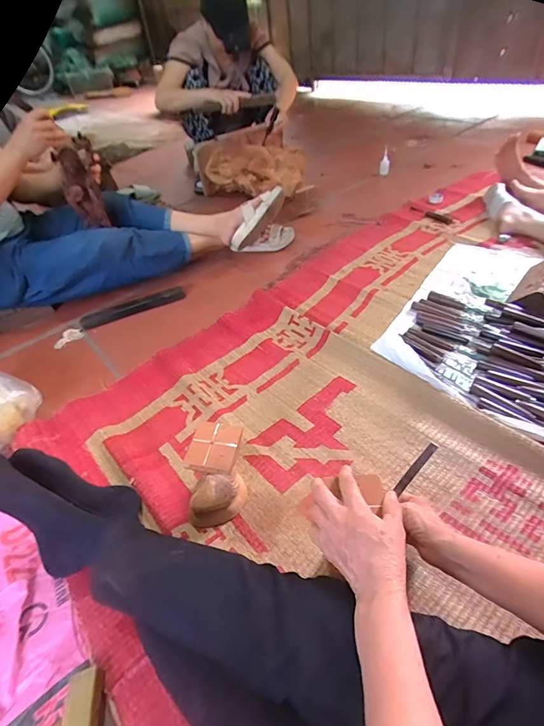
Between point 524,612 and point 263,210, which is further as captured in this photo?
point 263,210

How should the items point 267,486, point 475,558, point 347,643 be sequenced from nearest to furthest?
1. point 347,643
2. point 475,558
3. point 267,486

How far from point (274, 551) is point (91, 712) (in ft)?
0.95

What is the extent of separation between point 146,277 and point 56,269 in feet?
0.77

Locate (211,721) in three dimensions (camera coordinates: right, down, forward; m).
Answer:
(-0.061, 0.362, 0.387)

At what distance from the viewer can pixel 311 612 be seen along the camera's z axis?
1.306 ft

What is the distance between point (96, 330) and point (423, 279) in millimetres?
917

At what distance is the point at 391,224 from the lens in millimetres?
1271

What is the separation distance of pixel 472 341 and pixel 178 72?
128.7 centimetres

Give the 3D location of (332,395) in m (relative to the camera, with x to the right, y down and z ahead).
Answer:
(0.129, 0.068, 0.817)

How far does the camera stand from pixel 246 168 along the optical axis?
4.899 feet

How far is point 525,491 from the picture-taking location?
0.62 meters

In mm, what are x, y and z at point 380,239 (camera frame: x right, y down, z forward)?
(361, -409, 1269)

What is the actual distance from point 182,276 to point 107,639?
3.048 ft

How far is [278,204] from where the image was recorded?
1.20 m

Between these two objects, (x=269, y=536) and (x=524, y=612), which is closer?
(x=524, y=612)

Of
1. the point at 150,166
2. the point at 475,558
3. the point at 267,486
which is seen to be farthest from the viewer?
the point at 150,166

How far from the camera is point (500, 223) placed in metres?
1.13

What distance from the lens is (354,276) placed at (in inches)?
43.82

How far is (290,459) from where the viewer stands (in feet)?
2.33

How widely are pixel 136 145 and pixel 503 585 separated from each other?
2449 millimetres

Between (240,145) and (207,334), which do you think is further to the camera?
(240,145)

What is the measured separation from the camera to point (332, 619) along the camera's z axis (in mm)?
391
